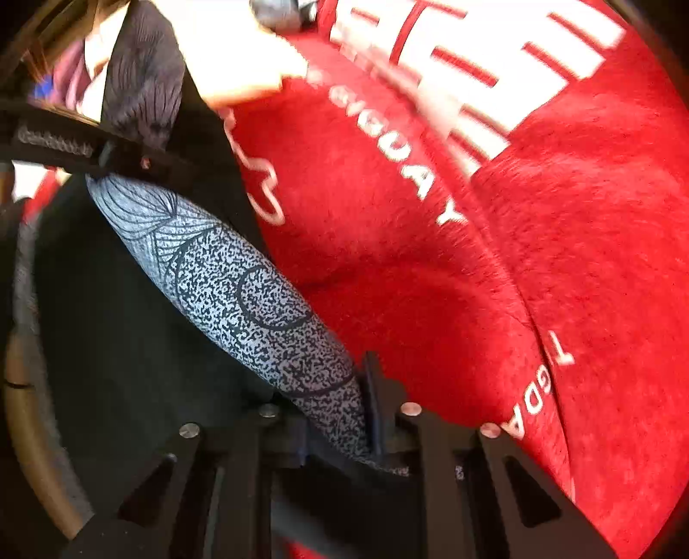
[request] I'd like to know the distance between the point at <390, 98> and the point at <491, 121>. Answer in m.
[reply] Looks like 0.104 meters.
[request] ok so the point at <332, 276> and the point at <389, 431>, which one is further away from the camera in this shot
[reply] The point at <332, 276>, it's more distant.
[request] The point at <491, 121> or the point at <288, 335>, farther from camera?
[reply] The point at <491, 121> is deeper.
[request] How far is the point at <332, 276> from the point at <389, 431>? Answer in m.
[reply] About 0.109 meters apart.
